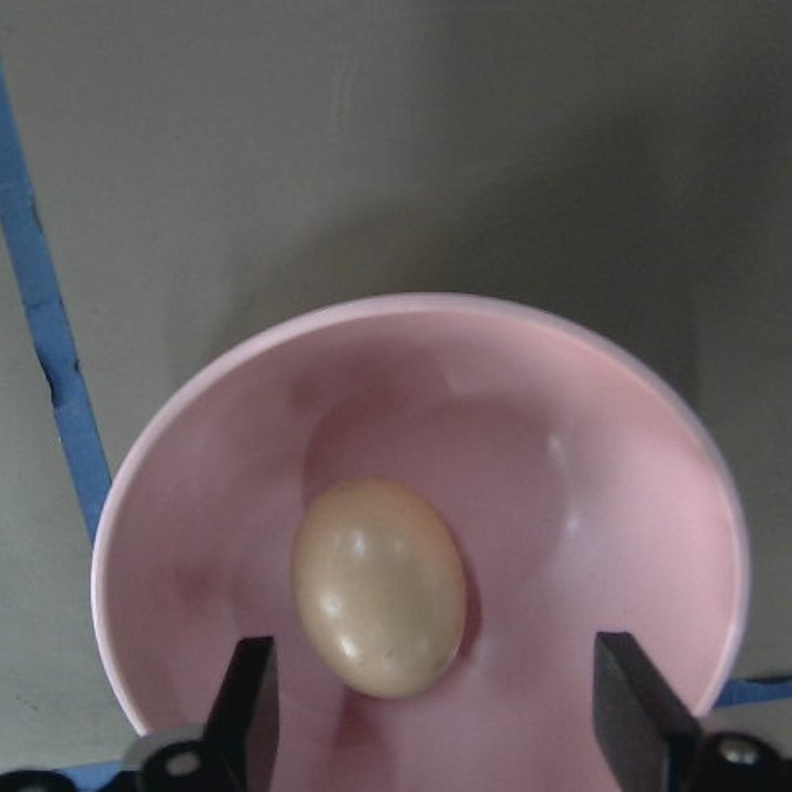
Is the fingertip distance to the pink bowl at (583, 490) shorter than 3.1 centimeters? Yes or no? No.
how far forward must the claw go to be level with the egg 2.3 centimeters.
Please say if the egg is on the left or right of the tool. Left.
Teleop question: on the wrist feed, do I drive up or down to aim at the egg? Up.
